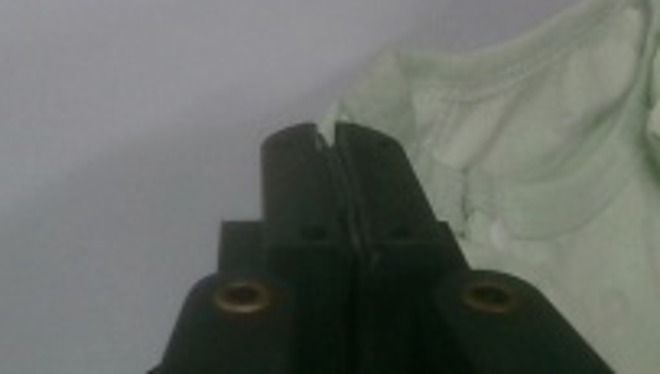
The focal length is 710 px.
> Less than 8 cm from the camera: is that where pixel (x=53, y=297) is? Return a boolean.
False
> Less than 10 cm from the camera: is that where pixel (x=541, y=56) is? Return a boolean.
False
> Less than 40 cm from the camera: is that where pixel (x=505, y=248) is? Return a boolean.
True
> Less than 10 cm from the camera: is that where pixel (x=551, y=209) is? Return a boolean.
False
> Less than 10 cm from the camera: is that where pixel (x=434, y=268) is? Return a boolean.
True
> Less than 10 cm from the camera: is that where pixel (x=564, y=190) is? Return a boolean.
False
